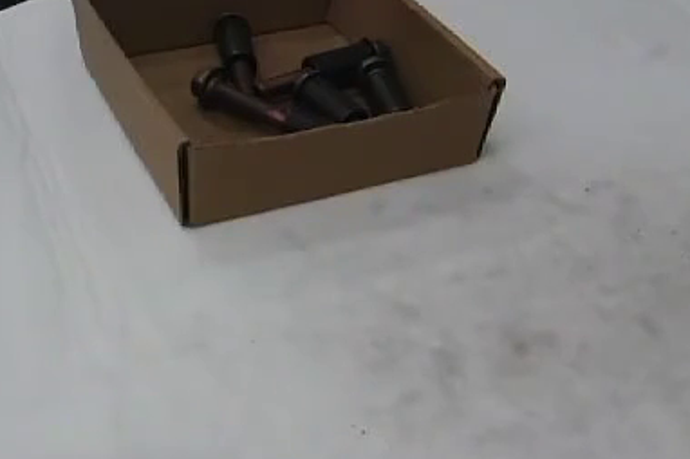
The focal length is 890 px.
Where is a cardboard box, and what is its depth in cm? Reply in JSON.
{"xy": [221, 168], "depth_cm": 36.0}
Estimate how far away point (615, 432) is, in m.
0.307
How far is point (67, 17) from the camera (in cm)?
50.5
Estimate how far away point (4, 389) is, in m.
0.310
